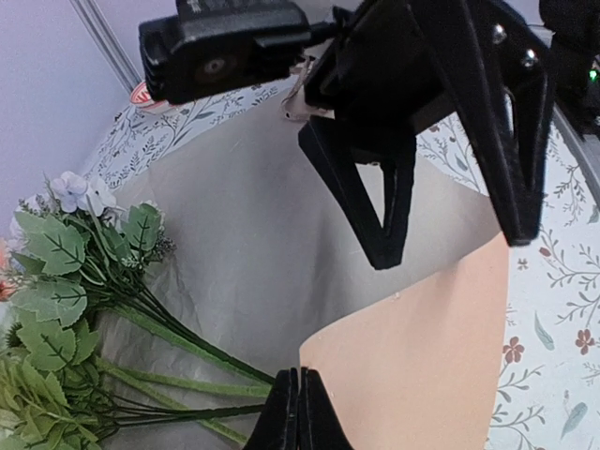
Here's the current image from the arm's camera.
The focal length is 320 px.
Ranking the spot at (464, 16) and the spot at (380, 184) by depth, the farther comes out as the spot at (380, 184).
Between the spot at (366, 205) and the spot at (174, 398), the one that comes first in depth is the spot at (366, 205).
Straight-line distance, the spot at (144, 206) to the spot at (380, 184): 8.9 inches.
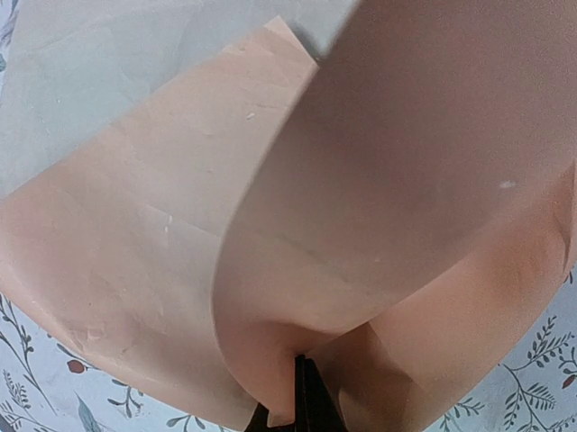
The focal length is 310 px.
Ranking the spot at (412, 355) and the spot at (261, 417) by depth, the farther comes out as the spot at (412, 355).
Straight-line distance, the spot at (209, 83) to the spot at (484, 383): 6.5 inches.
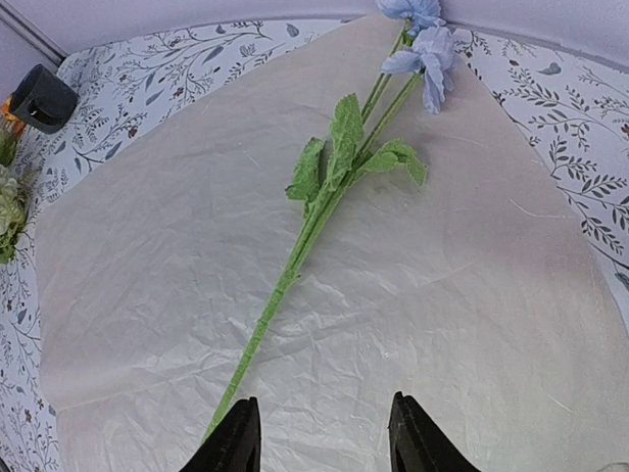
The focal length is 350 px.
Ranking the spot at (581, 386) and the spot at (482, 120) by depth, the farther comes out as the spot at (482, 120).
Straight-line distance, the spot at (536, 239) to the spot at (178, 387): 12.0 inches.
